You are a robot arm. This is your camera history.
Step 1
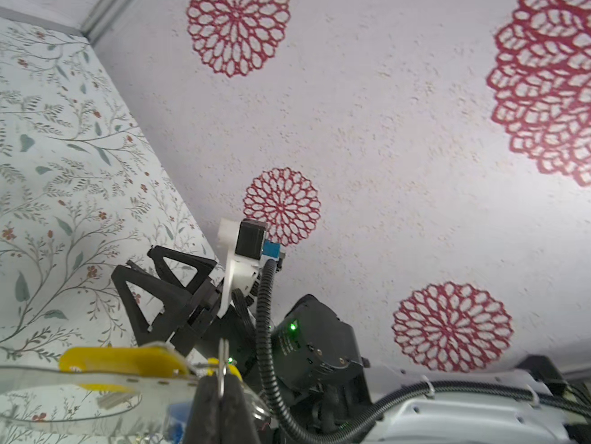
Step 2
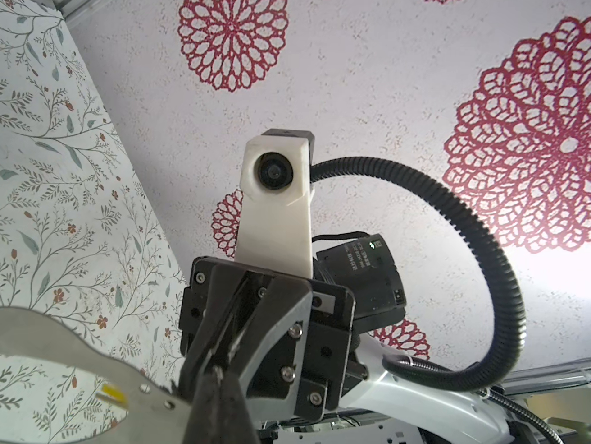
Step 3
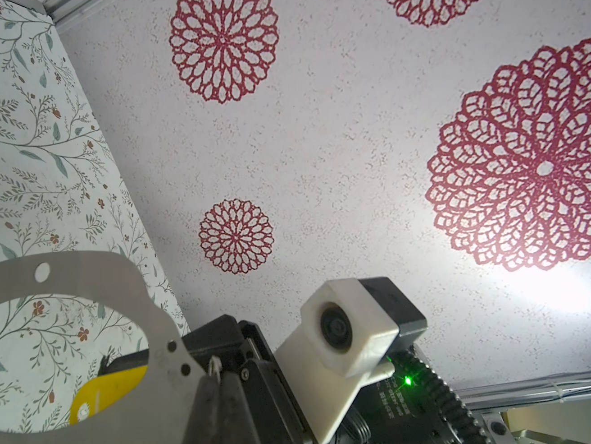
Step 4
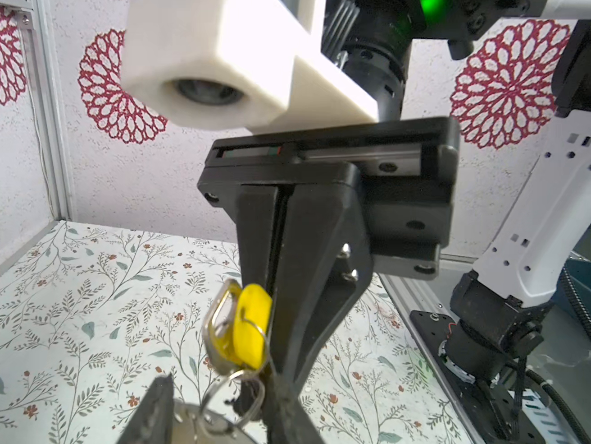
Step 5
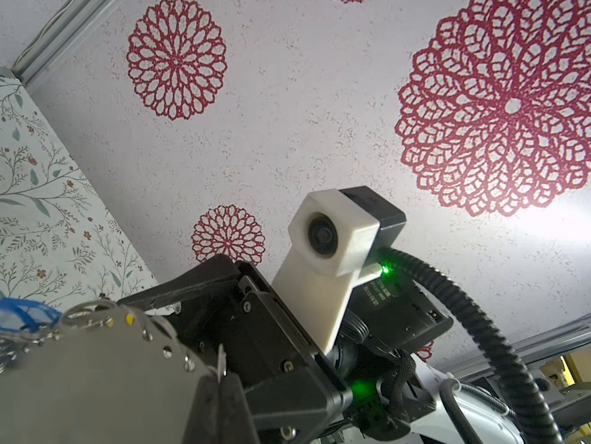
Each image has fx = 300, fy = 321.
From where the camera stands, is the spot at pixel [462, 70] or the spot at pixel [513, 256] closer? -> the spot at pixel [462, 70]
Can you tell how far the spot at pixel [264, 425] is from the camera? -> around 74 mm
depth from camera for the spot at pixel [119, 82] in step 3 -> around 554 mm
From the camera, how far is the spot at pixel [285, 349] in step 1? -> around 268 mm
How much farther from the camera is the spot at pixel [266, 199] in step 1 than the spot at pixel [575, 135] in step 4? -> 321 mm
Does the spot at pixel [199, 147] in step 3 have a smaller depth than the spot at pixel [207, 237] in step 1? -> yes
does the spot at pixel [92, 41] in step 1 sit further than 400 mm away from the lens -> yes
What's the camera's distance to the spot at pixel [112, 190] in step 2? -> around 465 mm
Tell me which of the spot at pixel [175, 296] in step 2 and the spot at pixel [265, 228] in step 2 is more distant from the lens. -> the spot at pixel [175, 296] in step 2
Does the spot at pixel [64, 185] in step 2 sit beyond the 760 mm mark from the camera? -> no
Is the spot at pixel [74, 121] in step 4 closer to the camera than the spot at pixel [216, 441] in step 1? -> no
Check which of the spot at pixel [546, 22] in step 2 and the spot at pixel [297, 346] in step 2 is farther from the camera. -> the spot at pixel [546, 22] in step 2
